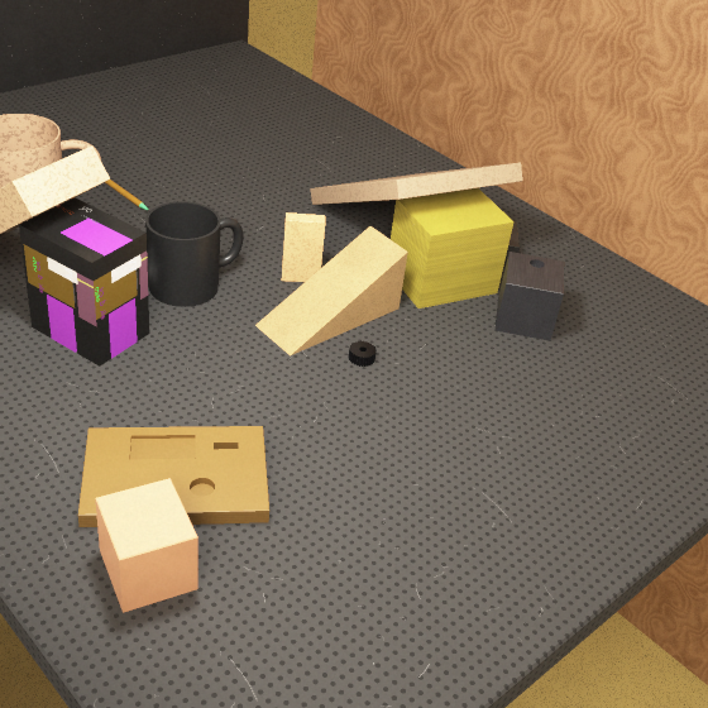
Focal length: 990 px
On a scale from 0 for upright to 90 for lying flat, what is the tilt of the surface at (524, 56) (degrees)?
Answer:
0
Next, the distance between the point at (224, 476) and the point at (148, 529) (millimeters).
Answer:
116
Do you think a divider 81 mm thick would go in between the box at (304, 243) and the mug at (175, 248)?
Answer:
no
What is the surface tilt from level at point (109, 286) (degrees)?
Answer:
90
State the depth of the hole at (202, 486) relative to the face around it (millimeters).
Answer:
7
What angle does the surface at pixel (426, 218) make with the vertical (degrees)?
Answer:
89
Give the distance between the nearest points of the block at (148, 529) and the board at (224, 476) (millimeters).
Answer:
5
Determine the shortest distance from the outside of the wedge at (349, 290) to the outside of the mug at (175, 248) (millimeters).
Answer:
60
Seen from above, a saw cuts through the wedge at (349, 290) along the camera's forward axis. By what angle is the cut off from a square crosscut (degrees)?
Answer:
40
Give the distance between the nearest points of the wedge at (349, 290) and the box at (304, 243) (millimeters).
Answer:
22
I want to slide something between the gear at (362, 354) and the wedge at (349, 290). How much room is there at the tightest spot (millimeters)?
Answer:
28
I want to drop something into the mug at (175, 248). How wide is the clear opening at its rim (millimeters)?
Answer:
67
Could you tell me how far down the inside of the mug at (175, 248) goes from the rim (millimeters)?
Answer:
71
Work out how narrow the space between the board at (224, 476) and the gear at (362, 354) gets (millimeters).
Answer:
135
